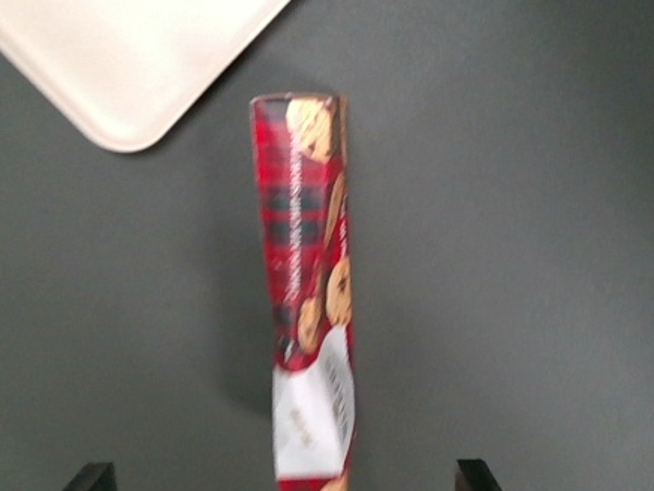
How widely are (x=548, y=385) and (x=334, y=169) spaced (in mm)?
230

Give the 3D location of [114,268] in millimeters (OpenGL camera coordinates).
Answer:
(-150, -17, -408)

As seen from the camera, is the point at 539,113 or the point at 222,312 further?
the point at 222,312

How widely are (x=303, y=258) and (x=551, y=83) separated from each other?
201mm

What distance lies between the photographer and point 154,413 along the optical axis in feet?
1.410

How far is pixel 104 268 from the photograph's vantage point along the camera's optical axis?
408mm

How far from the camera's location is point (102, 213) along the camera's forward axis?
0.400m

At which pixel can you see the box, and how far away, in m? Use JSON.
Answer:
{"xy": [307, 286], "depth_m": 0.309}

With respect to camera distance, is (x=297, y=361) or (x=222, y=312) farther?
(x=222, y=312)

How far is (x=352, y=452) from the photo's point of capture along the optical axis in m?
0.431

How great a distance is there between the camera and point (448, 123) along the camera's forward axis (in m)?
0.380

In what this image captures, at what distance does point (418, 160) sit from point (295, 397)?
174 millimetres

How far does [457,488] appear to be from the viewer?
0.466 ft

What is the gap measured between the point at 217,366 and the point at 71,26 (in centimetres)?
24.7

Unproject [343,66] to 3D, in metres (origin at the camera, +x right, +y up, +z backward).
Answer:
(0.010, 0.113, -0.375)

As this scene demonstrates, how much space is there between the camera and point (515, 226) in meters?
0.392

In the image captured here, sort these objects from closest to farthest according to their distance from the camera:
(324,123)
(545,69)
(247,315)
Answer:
(324,123), (545,69), (247,315)

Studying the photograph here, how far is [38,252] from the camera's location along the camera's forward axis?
40.7 centimetres
